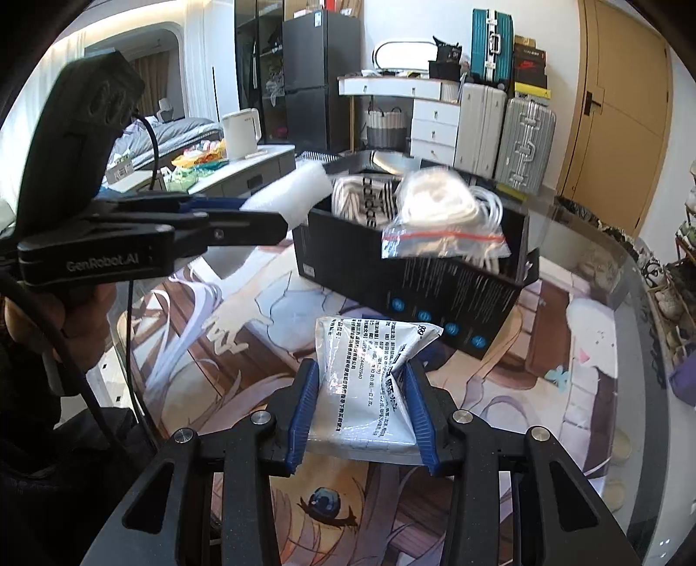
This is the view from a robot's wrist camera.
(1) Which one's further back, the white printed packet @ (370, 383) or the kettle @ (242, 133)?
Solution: My answer is the kettle.
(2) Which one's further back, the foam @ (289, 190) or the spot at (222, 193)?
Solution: My answer is the spot at (222, 193).
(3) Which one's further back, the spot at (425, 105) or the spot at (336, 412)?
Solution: My answer is the spot at (425, 105).
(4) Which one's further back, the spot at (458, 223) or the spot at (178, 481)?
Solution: My answer is the spot at (458, 223).
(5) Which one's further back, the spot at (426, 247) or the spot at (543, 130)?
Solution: My answer is the spot at (543, 130).
